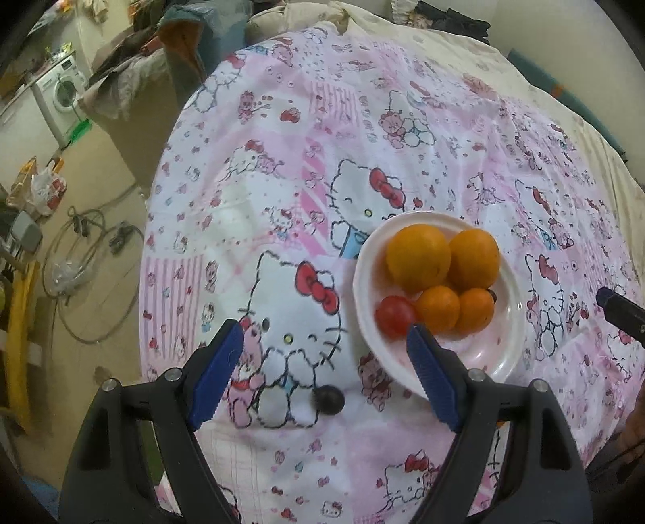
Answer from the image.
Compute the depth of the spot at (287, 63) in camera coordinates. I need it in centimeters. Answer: The depth is 30.7 centimeters.
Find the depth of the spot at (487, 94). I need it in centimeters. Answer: The camera is 42.2 centimeters from the spot at (487, 94).
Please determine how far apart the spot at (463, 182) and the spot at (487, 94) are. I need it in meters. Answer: The distance is about 0.391 meters.
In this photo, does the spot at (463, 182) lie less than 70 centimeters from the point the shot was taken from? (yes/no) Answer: yes
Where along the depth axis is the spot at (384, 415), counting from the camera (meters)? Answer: I'd say 0.170 meters.
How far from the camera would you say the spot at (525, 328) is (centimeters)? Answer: 19.1 centimeters.
